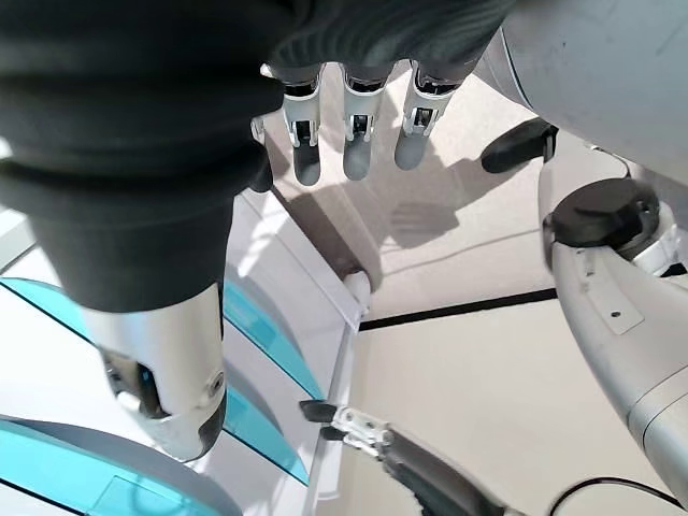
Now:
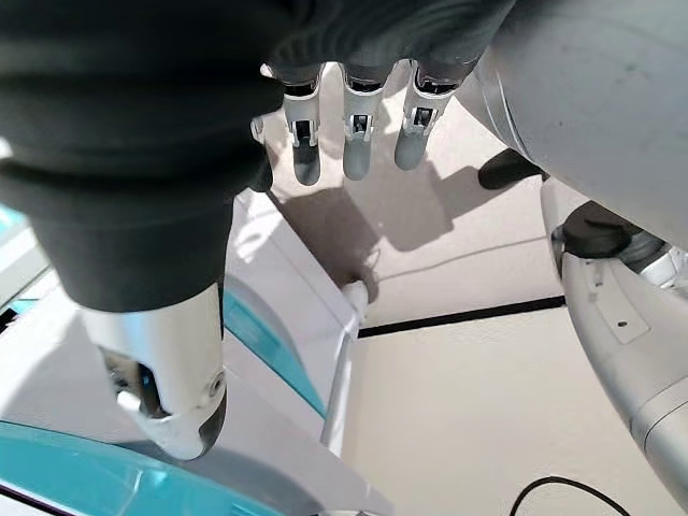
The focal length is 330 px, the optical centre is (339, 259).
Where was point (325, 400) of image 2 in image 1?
[325, 392]
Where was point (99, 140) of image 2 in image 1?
on the gripper
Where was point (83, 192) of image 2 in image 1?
on the gripper
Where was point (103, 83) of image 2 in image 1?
on the gripper
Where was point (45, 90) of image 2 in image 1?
on the gripper
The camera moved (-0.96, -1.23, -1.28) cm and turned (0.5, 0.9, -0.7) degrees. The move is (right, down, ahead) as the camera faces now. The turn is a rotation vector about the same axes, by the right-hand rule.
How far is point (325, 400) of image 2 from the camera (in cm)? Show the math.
Match in image 1: (325, 392)
Lens distortion: small
Corrected for the turn = (325, 392) rotated by (-0.5, -0.9, 0.7) degrees = (318, 395)
Parallax in x = 318 − 325 = -7 px, too small to triangulate
Estimated depth ≈ 65.5 cm
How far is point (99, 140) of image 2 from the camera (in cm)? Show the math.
Match in image 1: it moves with the camera, so can't triangulate
Estimated depth ≈ 4.5 cm
